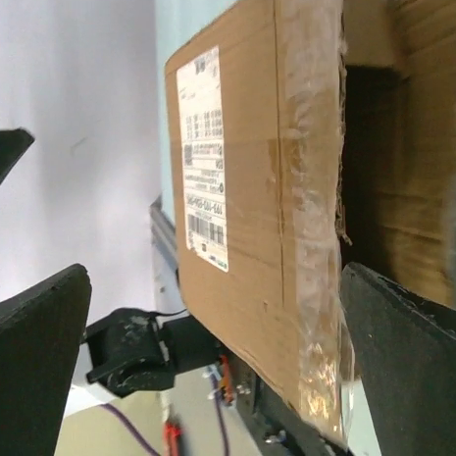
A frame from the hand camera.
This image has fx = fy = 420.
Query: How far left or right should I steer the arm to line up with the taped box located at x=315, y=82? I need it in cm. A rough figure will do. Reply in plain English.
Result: Best guess: 4 centimeters right.
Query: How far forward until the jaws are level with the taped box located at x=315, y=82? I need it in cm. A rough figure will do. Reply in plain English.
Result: 6 centimeters ahead.
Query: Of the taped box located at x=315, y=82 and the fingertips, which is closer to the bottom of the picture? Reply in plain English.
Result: The fingertips are closer to the bottom edge than the taped box located at x=315, y=82.
